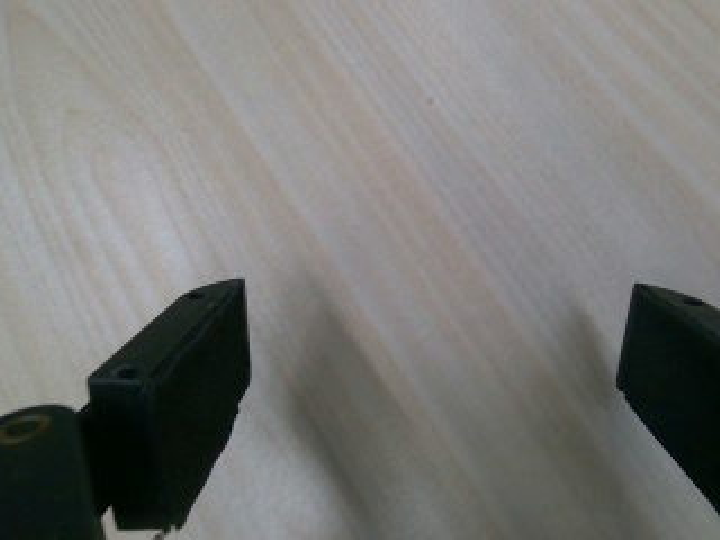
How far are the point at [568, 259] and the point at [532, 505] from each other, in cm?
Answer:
5.5 cm
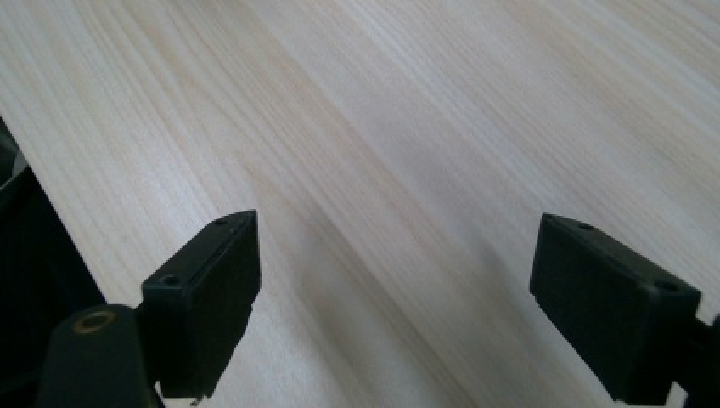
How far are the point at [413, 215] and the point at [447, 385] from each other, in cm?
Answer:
5.5 cm
